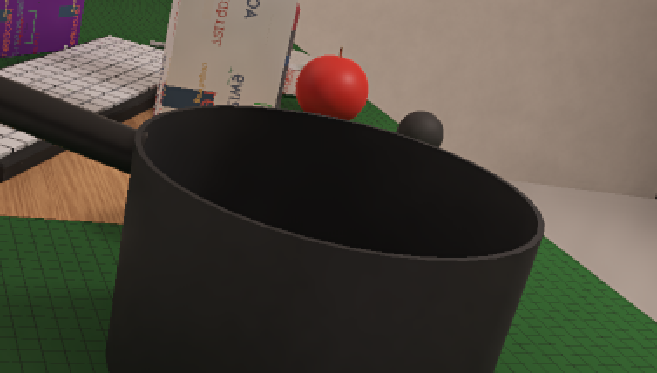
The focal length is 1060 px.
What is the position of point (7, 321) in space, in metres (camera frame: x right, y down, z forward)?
(-0.167, 0.070, 0.537)

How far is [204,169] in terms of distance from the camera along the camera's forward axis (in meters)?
0.591

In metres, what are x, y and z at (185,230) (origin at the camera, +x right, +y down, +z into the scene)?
(-0.061, 0.019, 0.447)

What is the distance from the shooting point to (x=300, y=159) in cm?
61.7

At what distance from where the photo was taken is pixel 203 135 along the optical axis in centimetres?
58.0

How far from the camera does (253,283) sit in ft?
1.430

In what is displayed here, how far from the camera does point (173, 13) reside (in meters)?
0.818

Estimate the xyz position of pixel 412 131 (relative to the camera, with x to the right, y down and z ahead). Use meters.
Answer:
(0.075, -0.049, 0.979)

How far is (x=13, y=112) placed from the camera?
1.620 feet

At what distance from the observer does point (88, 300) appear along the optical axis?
0.581m

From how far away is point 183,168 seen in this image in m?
0.577

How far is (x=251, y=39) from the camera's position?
0.818m
